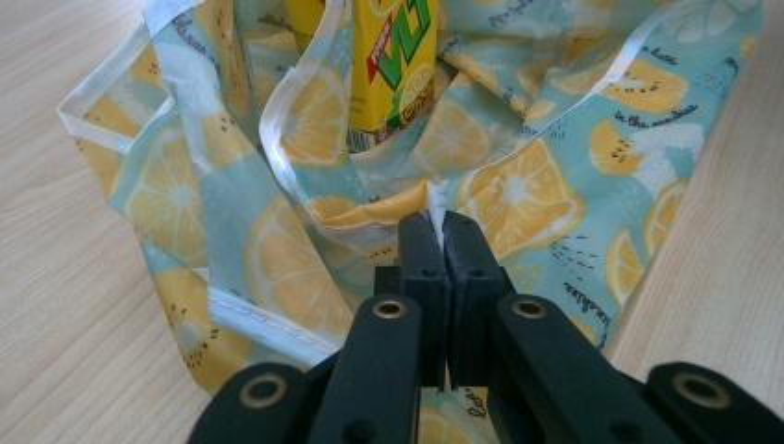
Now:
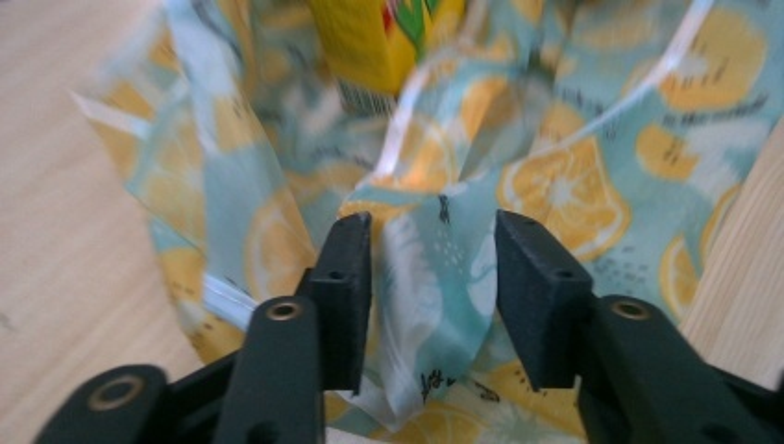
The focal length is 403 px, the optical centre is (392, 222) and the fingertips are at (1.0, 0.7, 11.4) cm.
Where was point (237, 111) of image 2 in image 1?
[225, 129]
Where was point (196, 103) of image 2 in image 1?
[184, 120]
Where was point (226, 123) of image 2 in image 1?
[215, 140]
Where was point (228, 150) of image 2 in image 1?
[220, 166]
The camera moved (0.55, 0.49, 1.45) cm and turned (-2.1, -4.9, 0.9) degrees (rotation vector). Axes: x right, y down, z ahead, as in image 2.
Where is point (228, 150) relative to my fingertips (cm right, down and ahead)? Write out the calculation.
Same point in image 1: (220, 166)
Lens distortion: small
With the camera's turn undone = (220, 166) rotated by (2.1, 4.9, -0.9) degrees = (258, 155)
Disparity in x = 258 - 228 = 30 px
Pixels from centre = 258 - 392 = -134 px
Depth = (focal length × move right - pixels from centre × move ahead) / disparity = (403 × 0.55 - (-134) × 1.45) / 30 = (221.65 - (-194.3)) / 30 = 415.95 / 30 = 13.9 cm
Right of the camera = (x - centre x) × depth / focal length = (228 - 392) × 13.9 / 403 = -5.7 cm
Down from the camera = (y - centre y) × depth / focal length = (150 - 222) × 13.9 / 403 = -2.5 cm
Offset = (right, down, depth) - fingertips = (-5.7, -2.5, 13.9) - (1.0, 0.7, 11.4) = (-6.7, -3.2, 2.5) cm
Between the fingers? no
